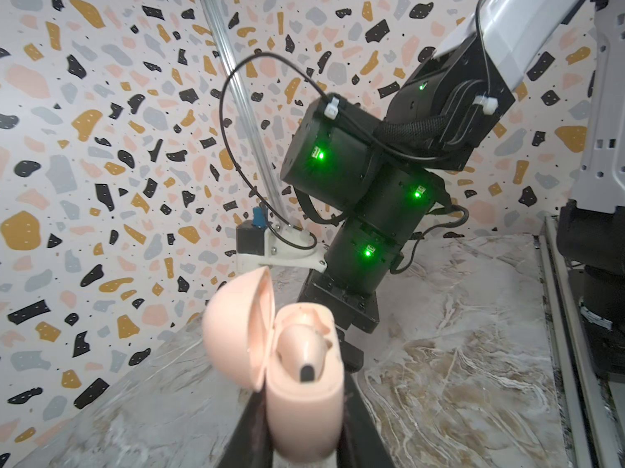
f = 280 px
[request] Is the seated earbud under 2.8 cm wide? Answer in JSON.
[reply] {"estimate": true}
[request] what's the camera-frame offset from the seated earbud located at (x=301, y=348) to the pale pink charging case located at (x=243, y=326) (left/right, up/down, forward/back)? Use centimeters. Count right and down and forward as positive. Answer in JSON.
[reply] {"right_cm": -1.5, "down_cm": -0.5, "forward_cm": 0.2}
